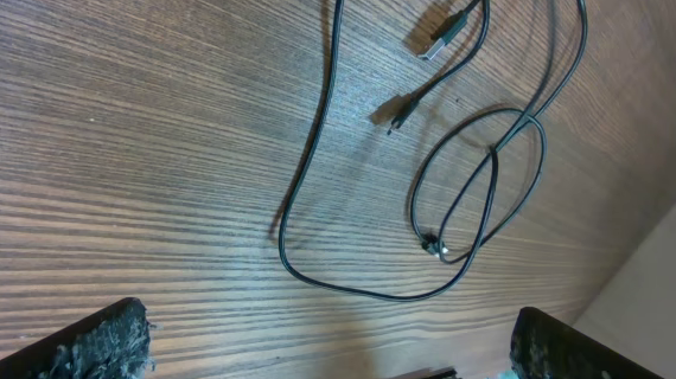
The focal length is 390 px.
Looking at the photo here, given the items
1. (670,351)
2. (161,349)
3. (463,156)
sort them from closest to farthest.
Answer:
(161,349) → (463,156) → (670,351)

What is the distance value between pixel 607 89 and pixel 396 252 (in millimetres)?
246

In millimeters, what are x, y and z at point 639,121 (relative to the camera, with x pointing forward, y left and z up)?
(419, -331, 75)

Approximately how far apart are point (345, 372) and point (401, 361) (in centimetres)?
8.5

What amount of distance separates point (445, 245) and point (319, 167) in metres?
0.174

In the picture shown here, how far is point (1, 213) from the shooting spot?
15.3 cm

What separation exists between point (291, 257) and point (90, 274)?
4.42 inches

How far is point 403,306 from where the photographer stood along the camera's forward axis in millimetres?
365

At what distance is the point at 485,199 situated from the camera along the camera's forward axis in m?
0.340

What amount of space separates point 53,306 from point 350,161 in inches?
6.75

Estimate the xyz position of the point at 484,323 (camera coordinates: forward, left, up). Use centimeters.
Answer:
(50.6, -19.2, -17.7)

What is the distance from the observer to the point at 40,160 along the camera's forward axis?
0.494 ft

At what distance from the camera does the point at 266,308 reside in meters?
0.267

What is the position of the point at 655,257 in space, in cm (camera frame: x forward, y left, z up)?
(68.6, -56.8, -12.2)

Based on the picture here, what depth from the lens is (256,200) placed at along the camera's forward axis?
0.703 ft

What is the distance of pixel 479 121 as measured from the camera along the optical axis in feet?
0.912

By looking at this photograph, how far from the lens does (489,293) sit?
456 mm

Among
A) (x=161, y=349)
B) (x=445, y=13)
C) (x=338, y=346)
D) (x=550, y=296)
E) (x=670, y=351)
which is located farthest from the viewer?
(x=670, y=351)

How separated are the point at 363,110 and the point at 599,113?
27.6 centimetres

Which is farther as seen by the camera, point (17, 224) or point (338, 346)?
point (338, 346)

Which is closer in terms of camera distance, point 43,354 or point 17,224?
point 43,354

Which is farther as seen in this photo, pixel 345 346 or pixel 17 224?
pixel 345 346

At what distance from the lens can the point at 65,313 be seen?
7.51 inches
